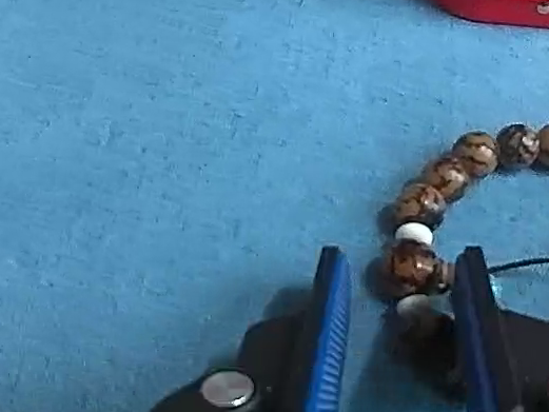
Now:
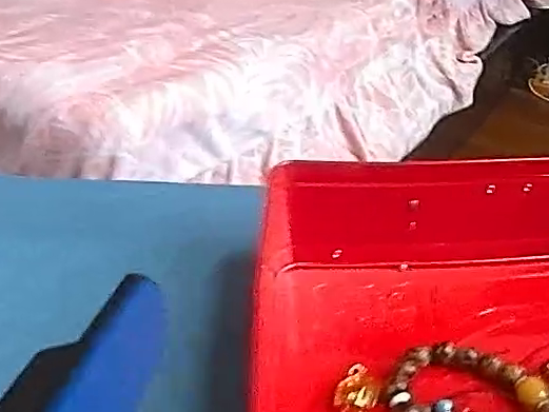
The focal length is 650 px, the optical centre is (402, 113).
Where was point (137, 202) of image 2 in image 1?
out of view
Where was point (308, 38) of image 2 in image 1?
out of view
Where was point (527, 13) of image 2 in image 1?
out of view
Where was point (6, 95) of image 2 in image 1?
out of view
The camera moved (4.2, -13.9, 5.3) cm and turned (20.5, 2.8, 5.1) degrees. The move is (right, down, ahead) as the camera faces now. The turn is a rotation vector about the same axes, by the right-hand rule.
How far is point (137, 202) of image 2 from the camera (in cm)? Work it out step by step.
Same point in image 1: out of view, so can't triangulate
Depth by eye: about 38.0 cm
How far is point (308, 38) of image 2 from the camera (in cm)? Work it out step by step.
Same point in image 1: out of view, so can't triangulate
Depth by eye: about 85.4 cm
